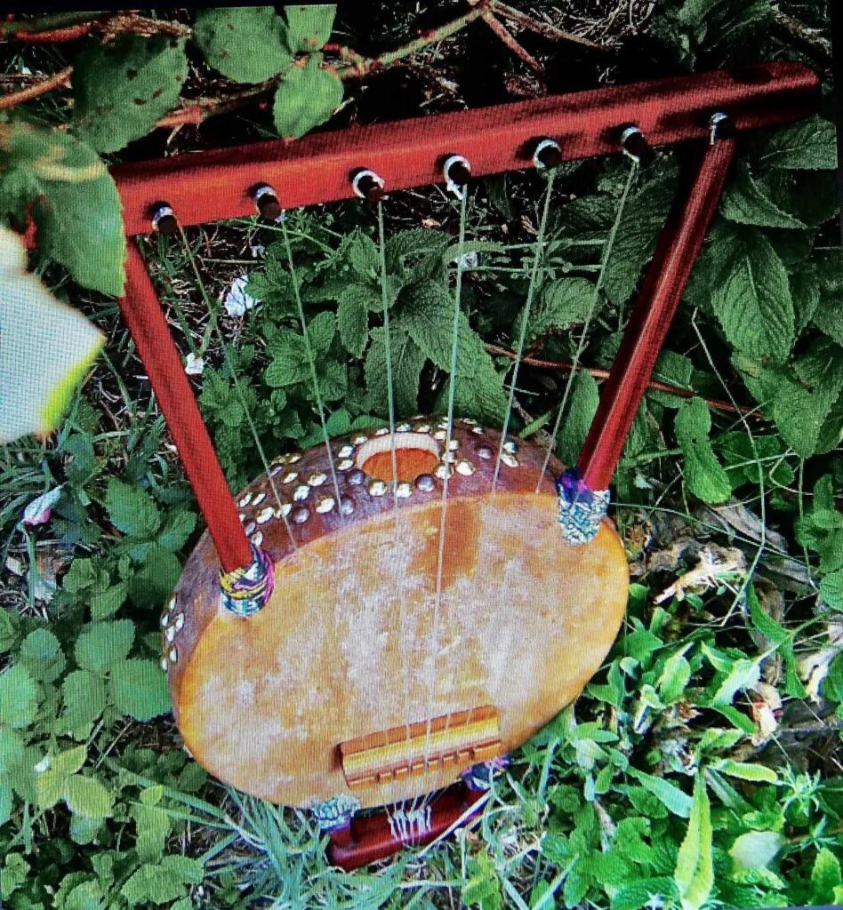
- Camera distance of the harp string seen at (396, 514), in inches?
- 39.9 inches.
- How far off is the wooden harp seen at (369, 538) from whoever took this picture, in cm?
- 102.0 centimeters.
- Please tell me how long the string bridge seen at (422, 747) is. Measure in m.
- 0.125 meters.
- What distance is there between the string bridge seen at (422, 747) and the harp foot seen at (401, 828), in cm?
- 6.8 centimeters.
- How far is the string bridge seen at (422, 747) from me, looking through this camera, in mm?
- 1122 millimeters.
